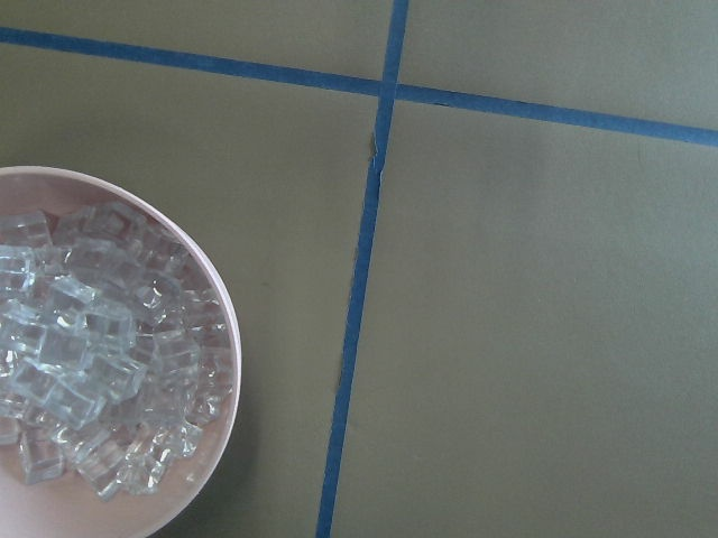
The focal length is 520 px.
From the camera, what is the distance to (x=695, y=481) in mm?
363

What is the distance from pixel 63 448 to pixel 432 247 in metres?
0.26

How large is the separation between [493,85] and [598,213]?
111 millimetres

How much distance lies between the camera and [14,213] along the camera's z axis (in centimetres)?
29.7

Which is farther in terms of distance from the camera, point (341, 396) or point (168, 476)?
point (341, 396)

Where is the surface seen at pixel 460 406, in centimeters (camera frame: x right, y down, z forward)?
(6.9, 9.6, 35.9)

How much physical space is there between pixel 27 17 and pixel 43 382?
0.781 ft

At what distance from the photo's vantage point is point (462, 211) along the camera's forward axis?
349mm

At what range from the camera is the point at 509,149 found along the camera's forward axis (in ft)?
1.14

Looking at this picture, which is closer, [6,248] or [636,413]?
[6,248]

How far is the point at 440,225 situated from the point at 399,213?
0.093ft

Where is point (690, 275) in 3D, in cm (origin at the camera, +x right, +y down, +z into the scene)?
(22.5, 0.5, 35.2)

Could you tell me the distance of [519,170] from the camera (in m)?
0.35

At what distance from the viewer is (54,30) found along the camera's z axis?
34.0cm

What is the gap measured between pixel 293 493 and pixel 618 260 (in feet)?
0.91

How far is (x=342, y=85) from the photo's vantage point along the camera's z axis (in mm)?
342

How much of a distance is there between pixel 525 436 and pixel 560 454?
0.03 metres

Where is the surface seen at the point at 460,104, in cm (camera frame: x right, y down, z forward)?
(6.6, -10.8, 34.3)

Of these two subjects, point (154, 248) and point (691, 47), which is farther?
point (691, 47)

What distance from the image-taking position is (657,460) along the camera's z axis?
36.2 centimetres

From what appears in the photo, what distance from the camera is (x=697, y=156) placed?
13.64 inches
